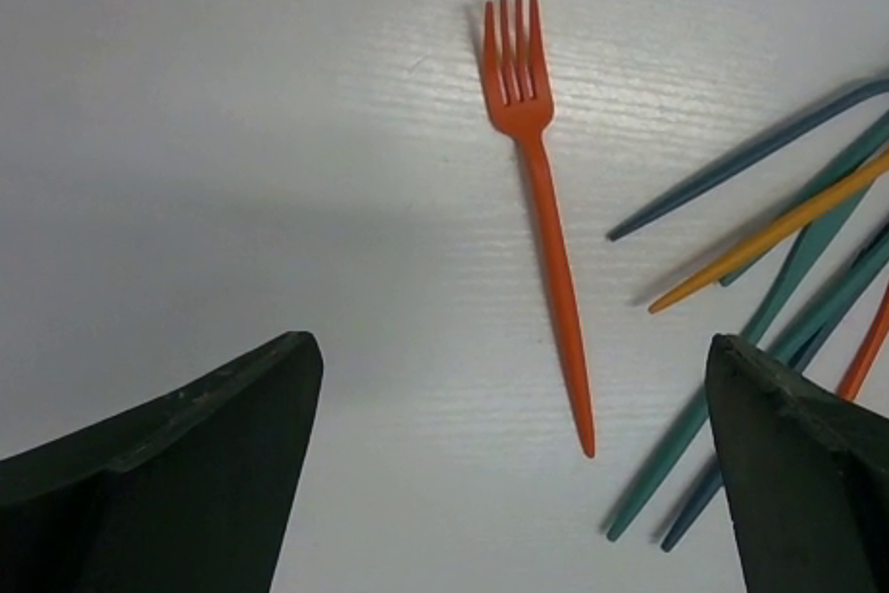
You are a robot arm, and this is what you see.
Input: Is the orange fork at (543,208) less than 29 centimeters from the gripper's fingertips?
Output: yes
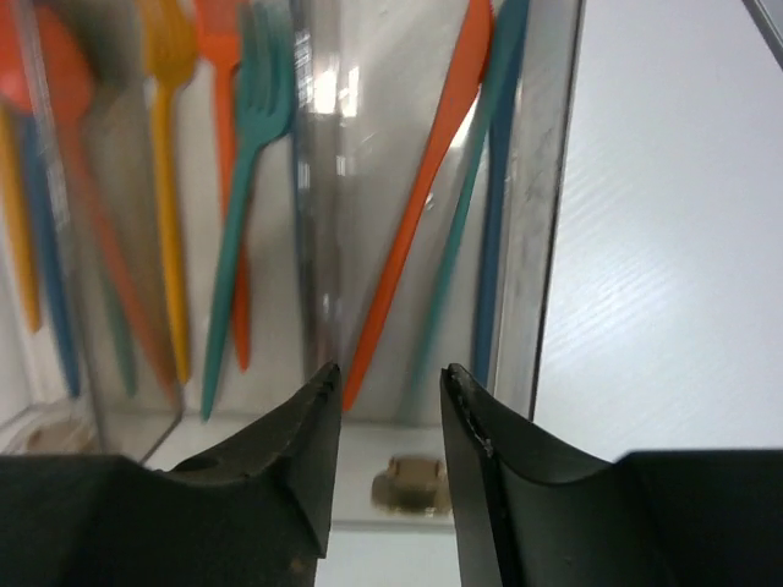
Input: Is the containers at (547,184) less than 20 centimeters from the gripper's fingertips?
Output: yes
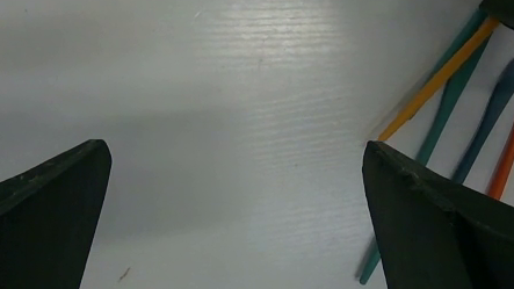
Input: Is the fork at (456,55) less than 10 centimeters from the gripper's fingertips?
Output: no
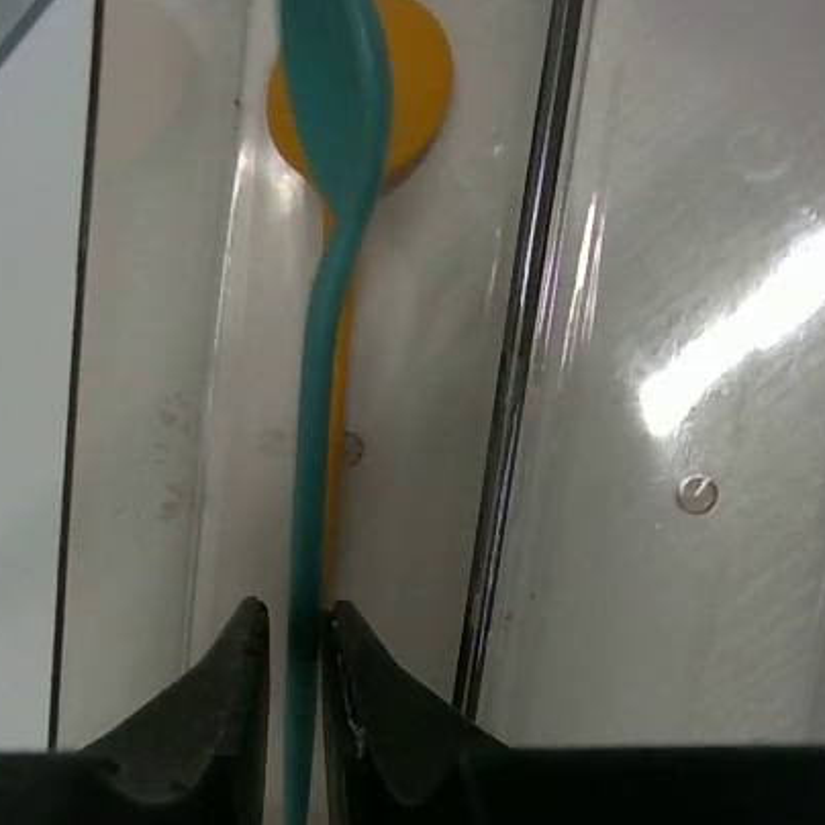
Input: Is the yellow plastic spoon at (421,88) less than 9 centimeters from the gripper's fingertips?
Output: no
